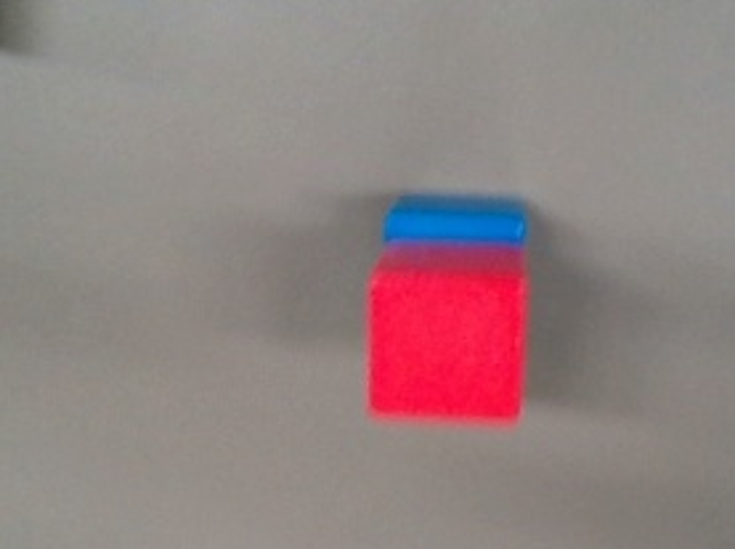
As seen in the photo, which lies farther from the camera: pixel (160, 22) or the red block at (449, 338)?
Pixel (160, 22).
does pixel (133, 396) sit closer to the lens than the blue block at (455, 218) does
No.
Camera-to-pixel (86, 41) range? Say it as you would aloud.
Forty-one centimetres.
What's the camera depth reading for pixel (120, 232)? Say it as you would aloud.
Forty-three centimetres.
